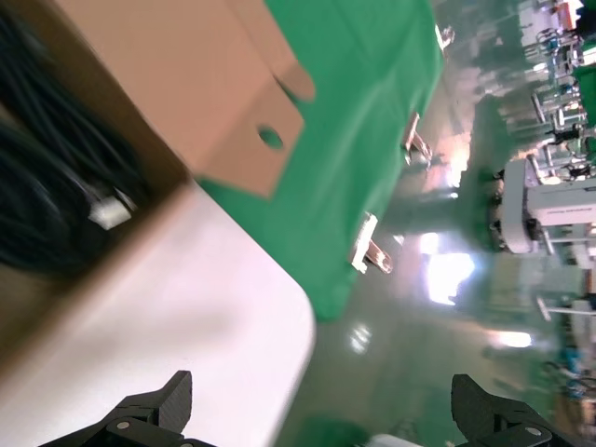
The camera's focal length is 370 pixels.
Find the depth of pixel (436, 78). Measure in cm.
63.9 centimetres
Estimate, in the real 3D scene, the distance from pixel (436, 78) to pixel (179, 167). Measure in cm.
57.0 centimetres
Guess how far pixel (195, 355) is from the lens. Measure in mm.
267 millimetres
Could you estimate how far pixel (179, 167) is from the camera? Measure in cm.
21.8 centimetres
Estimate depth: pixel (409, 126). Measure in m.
0.556 metres
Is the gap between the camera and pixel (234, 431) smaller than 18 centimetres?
nope
